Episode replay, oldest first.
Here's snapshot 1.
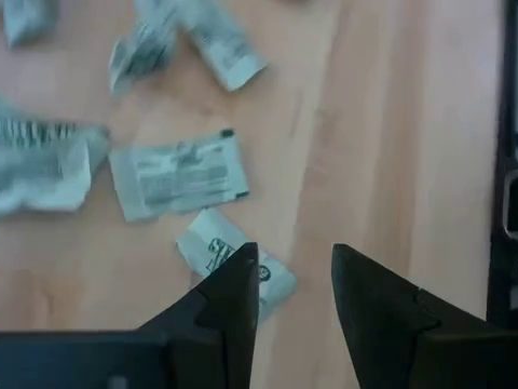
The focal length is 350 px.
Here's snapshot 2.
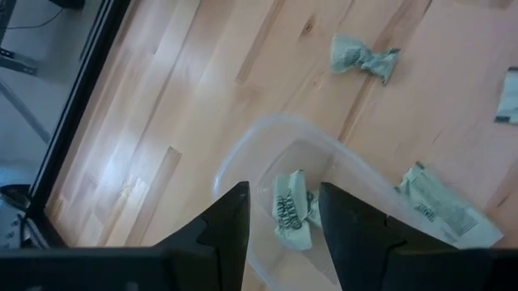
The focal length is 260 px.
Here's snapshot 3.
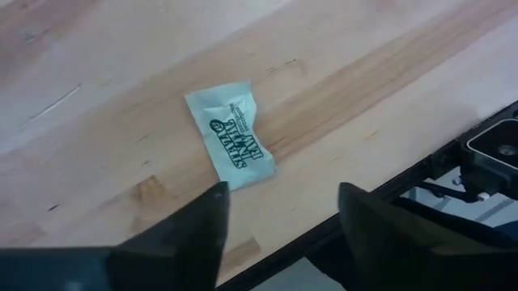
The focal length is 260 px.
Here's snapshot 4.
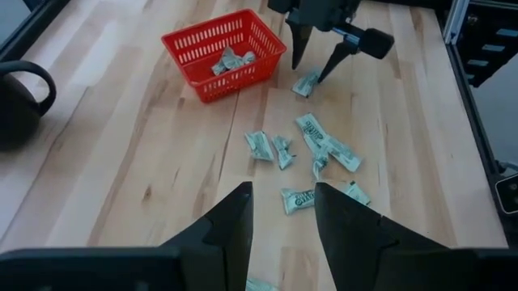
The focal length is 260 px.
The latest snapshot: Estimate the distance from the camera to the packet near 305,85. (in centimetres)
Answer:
41.8cm
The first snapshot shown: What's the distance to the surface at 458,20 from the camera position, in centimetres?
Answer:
25.3cm
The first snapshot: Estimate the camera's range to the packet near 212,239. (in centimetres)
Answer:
16.7cm
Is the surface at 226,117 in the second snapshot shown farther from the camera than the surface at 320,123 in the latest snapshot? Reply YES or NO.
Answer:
NO
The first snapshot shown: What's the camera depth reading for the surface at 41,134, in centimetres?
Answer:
14.4cm
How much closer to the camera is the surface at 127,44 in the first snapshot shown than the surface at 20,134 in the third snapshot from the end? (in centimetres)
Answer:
203.7cm
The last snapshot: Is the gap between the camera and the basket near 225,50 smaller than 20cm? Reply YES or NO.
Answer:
NO
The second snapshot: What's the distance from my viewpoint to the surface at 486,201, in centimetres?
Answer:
15.9cm
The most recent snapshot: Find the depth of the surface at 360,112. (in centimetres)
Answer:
40.0cm
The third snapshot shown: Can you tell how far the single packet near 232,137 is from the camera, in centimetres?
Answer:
14.3cm
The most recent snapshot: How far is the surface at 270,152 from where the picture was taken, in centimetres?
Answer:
35.3cm
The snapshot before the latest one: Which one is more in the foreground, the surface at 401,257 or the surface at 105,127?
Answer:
The surface at 401,257
